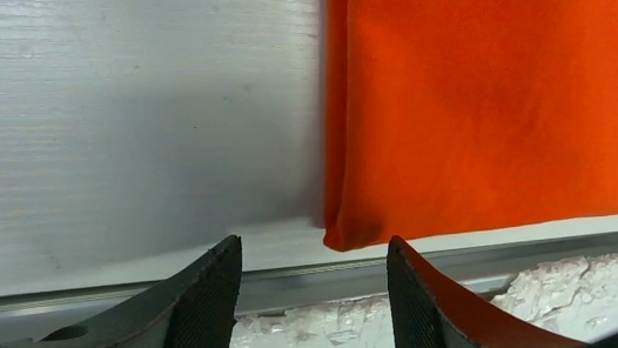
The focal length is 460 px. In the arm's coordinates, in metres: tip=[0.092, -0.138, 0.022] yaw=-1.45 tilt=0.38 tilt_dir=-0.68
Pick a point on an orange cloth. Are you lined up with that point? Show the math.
Orange cloth: at (516, 47)
Going straight down, the gripper lands at: (296, 236)
Offset right in the image ≈ 0.071 m
Offset up in the image ≈ 0.063 m
Image right, in the arm's axes = (cos(yaw), sin(yaw)) = (cos(-1.45), sin(-1.45)) = (0.121, -0.993)
Image up, in the arm's axes = (-sin(yaw), cos(yaw)) = (0.993, 0.121)
Move = offset right · image right + offset up · image up = 0.071 · (0.121, -0.993) + 0.063 · (0.993, 0.121) = (0.071, -0.063) m
Target = tip + move = (0.092, -0.138) + (0.071, -0.063) = (0.163, -0.201) m
Distance to move = √(0.071² + (-0.063)²) = 0.095 m
Lined up (within 0.02 m)? 0.095 ≥ 0.02, so no
